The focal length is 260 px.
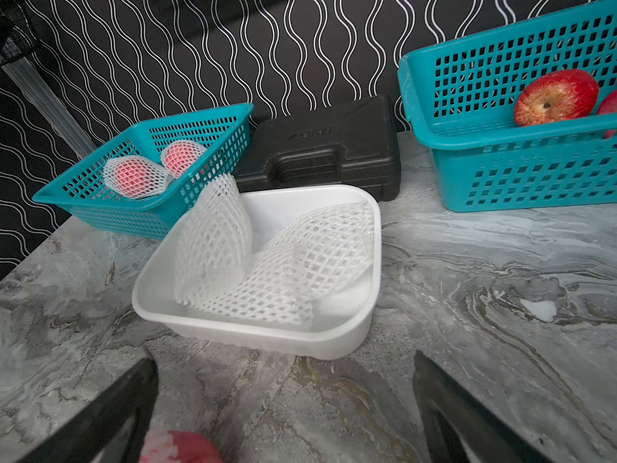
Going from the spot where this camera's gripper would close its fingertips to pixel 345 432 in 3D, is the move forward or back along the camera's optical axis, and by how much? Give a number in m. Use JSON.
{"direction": "forward", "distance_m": 0.100}

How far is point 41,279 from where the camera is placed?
0.413 metres

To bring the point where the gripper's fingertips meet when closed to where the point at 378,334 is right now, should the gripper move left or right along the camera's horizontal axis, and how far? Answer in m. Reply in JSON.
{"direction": "right", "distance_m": 0.069}

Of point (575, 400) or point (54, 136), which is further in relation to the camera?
point (54, 136)

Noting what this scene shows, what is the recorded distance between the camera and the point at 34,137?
0.544 m

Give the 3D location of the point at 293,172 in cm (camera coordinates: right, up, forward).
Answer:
(-2.4, 7.9, 37.2)

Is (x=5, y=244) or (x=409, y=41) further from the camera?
(x=5, y=244)

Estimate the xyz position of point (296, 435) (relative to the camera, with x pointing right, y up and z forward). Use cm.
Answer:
(-1.0, -14.4, 20.0)

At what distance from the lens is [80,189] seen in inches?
18.27

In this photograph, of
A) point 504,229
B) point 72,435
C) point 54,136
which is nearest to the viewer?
point 72,435

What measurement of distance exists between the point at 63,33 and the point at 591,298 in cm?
87.5

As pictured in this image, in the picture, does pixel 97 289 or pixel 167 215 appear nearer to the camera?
pixel 167 215

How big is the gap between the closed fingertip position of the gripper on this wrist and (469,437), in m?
0.054

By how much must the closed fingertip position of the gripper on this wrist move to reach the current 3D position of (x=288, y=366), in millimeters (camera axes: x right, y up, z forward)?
(-12, -65, 140)

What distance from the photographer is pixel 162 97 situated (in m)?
0.533

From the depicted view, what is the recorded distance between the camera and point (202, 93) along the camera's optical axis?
0.514 meters

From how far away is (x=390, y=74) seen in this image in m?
0.434

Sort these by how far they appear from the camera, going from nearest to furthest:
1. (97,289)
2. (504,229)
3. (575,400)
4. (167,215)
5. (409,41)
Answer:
1. (575,400)
2. (504,229)
3. (167,215)
4. (97,289)
5. (409,41)

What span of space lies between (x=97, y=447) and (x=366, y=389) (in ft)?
0.619

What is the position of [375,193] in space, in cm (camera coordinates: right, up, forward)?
(8.2, 4.5, 33.2)

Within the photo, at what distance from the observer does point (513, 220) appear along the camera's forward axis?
11.50 inches

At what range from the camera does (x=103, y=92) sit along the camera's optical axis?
0.548 meters

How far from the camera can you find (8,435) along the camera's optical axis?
0.242 m

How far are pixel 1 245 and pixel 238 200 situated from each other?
0.612m

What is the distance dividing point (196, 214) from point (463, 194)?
279 millimetres

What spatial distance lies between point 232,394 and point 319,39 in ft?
1.563

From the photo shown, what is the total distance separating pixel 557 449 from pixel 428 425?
151 mm
